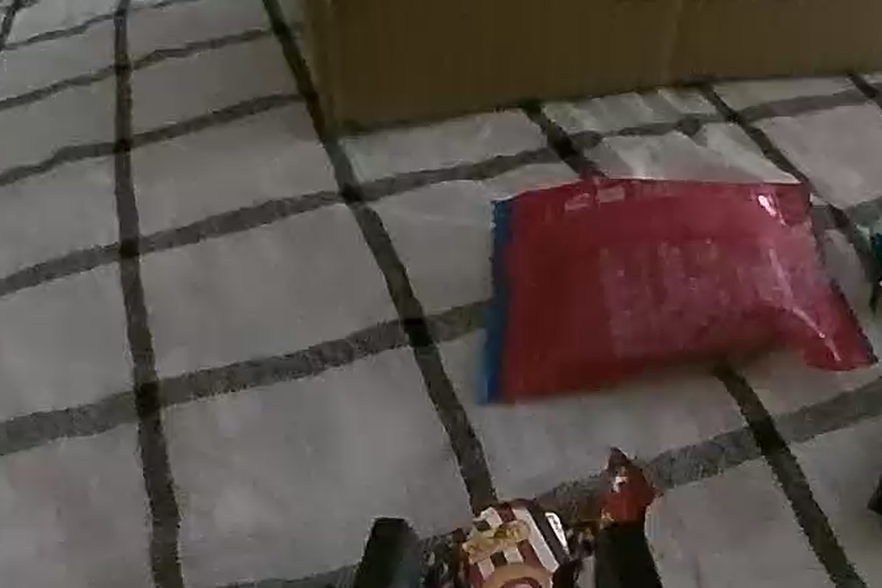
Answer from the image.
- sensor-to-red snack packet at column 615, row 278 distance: 6.4 inches
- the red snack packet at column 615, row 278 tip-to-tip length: 2.9 inches
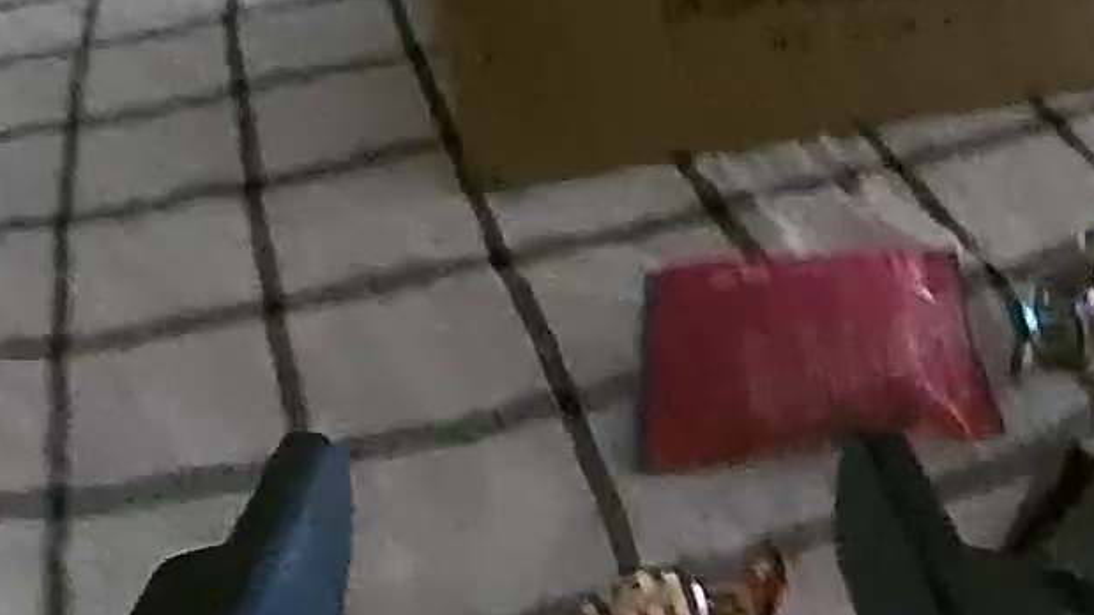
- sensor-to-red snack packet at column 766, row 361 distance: 8.9 inches
